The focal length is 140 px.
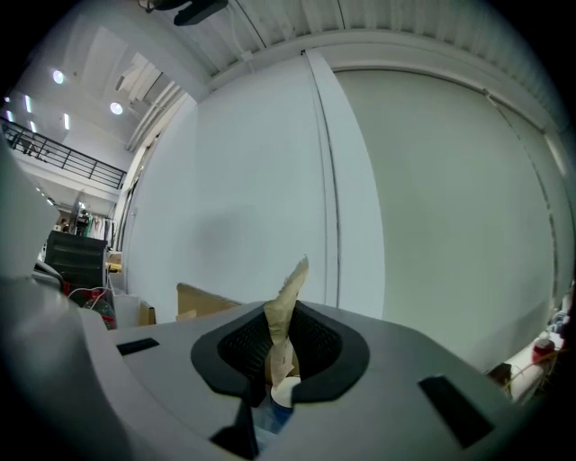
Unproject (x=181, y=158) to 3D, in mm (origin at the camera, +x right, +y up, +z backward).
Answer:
(-658, 447, -658)

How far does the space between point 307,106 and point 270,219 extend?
1.561 ft

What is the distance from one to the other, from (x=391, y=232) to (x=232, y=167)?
0.598 meters

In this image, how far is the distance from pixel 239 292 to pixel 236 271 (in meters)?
0.061

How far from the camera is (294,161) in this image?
1.266 ft

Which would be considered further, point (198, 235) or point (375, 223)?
point (198, 235)

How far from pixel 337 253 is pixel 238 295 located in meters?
0.298

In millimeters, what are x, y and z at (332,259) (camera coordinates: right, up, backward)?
(98, -62, -287)

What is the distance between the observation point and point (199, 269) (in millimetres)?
429

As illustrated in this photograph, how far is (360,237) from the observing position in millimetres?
264

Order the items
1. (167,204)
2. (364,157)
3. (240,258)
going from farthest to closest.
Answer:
(167,204), (240,258), (364,157)

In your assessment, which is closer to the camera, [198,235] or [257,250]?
[257,250]

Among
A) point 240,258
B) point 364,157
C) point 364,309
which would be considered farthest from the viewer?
point 240,258

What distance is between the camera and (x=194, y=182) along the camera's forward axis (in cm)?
53.8

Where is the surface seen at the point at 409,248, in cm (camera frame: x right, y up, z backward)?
(38.1, -5.6, -34.4)

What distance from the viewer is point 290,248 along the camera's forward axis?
0.337 metres

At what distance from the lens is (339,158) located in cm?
31.2

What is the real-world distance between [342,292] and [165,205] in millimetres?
917

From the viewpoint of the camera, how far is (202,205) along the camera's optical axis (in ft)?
1.589

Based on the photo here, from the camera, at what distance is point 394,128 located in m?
0.430

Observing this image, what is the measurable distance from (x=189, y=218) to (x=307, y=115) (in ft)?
2.022

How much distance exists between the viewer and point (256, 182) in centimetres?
41.5

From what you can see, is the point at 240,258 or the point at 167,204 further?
the point at 167,204
